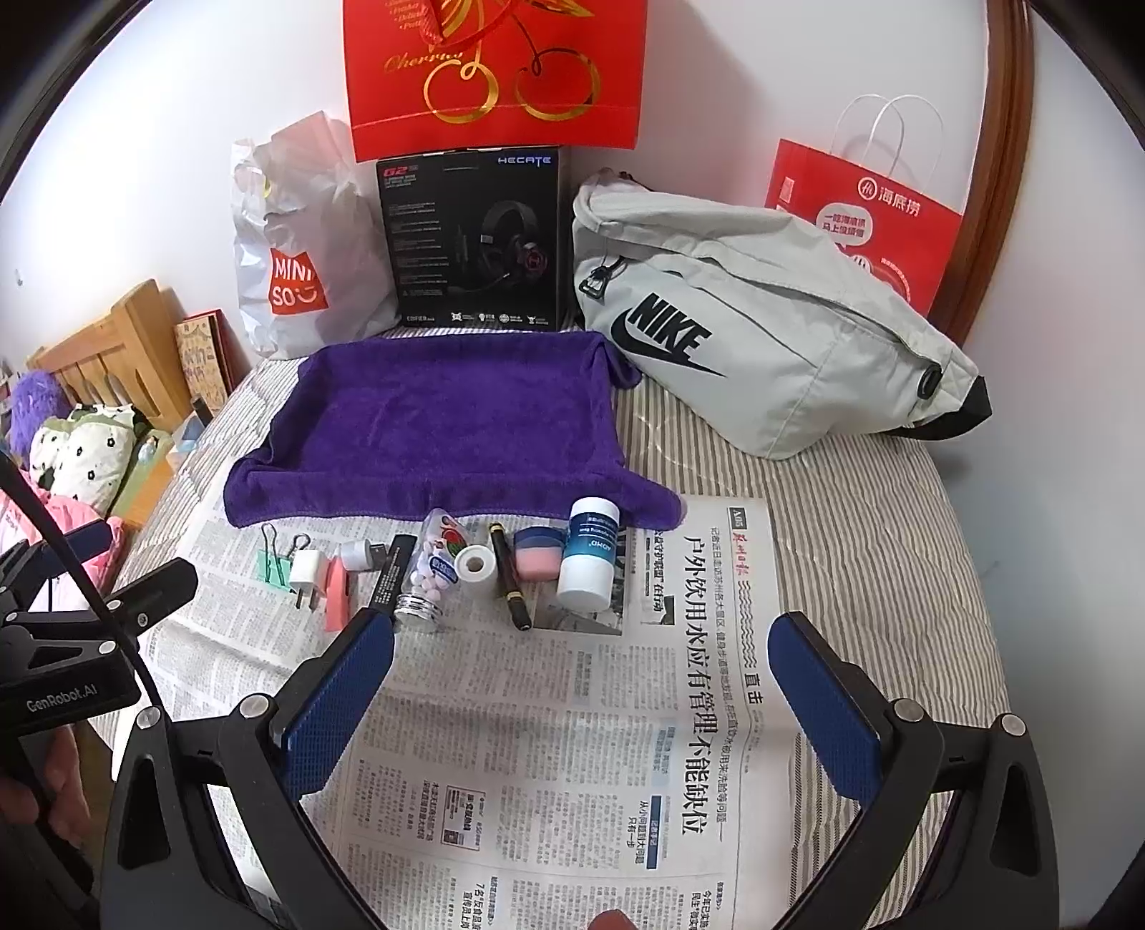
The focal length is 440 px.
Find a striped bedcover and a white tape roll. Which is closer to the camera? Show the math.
Striped bedcover: pixel (872, 556), depth ≈ 32.6 cm
White tape roll: pixel (474, 566), depth ≈ 29.3 cm
Depths: 29.3 < 32.6
Closer: white tape roll
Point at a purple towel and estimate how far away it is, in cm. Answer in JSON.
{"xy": [479, 421], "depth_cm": 40.8}
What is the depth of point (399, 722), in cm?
22.8
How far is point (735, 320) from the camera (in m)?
0.341
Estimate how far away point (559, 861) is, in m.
0.185
